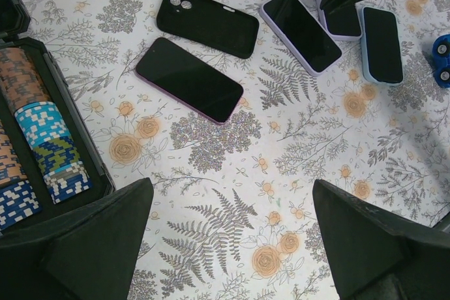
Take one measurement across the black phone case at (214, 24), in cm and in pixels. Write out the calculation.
Actual size ≈ 15.2 cm
Edge pixels: (160, 6), (256, 39)
Apparent size = √((256 - 160)² + (39 - 6)²) = 102 px
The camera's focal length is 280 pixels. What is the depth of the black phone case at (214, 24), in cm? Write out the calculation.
Depth = focal length × actual size / apparent size = 280 × 15.2 / 102 = 41.7 cm
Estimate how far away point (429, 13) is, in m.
0.567
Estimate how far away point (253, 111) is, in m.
0.420
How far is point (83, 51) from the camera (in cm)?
37.9
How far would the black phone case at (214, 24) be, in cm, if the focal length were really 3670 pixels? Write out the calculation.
Depth = focal length × actual size / apparent size = 3670 × 15.2 / 102 = 546.9 cm
